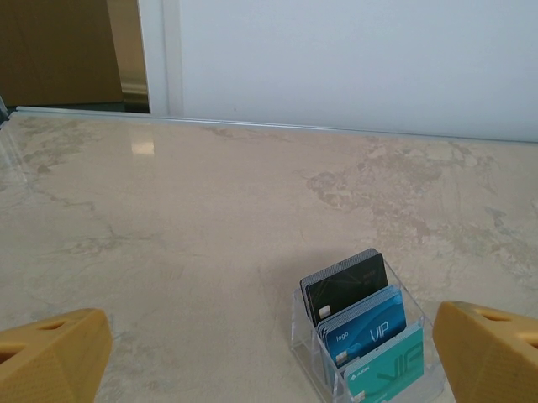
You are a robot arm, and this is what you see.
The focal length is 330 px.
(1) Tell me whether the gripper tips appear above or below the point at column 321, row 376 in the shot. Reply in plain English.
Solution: In the shot, the gripper tips are above the point at column 321, row 376.
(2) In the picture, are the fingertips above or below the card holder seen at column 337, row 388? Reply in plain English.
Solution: The fingertips appear above the card holder seen at column 337, row 388 in the picture.
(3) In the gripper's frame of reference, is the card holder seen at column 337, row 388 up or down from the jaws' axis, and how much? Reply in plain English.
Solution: The up/down offset of the card holder seen at column 337, row 388 from the tool axis, in the tool frame, is 16.5 centimetres down.
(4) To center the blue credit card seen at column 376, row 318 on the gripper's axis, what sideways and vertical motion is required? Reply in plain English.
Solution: The move is 9.1 centimetres right and 13.9 centimetres down.
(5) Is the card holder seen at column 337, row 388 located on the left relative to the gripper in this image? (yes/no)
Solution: no
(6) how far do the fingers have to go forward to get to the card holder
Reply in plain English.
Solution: Something like 9.0 centimetres.
